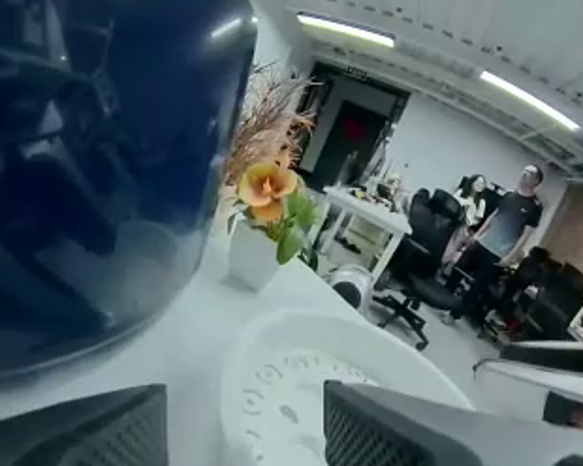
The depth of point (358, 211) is 1.76 meters.
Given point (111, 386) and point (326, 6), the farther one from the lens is point (326, 6).
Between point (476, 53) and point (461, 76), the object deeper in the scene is point (461, 76).
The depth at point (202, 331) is 0.22 meters.
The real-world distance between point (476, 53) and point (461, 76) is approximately 0.74 meters.
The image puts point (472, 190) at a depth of 2.98 meters.
